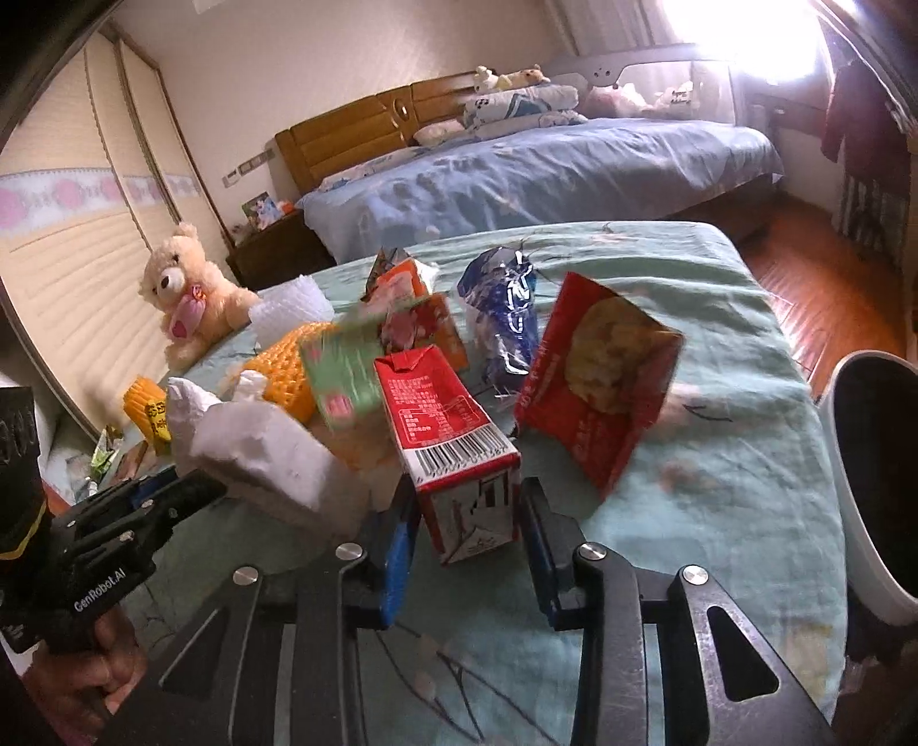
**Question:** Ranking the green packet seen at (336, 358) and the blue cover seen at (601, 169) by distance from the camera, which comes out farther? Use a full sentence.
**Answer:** Looking at the green packet seen at (336, 358) and the blue cover seen at (601, 169), the one further back is the blue cover.

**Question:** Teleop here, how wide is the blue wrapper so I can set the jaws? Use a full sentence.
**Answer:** Measured across, the blue wrapper comes to 39 mm.

